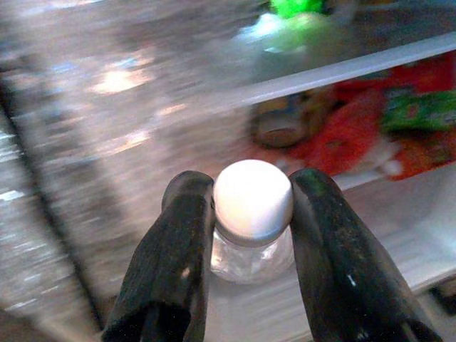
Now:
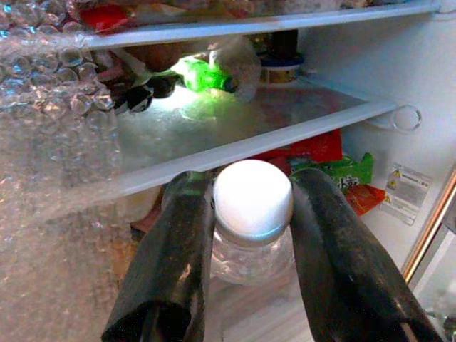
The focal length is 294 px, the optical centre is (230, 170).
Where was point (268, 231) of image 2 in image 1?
moved
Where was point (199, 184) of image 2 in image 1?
on the gripper
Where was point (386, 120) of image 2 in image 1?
out of view
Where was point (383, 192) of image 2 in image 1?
out of view
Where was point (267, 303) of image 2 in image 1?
hidden
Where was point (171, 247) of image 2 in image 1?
on the gripper
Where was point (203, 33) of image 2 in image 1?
out of view
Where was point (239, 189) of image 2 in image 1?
moved
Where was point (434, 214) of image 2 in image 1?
out of view
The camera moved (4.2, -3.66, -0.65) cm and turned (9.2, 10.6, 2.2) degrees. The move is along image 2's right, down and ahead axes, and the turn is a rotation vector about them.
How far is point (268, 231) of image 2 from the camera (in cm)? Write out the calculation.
Match in image 1: it moved, so can't triangulate
Depth: about 8.6 cm
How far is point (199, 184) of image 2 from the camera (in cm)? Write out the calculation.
Match in image 1: it moves with the camera, so can't triangulate
Depth: about 8.8 cm
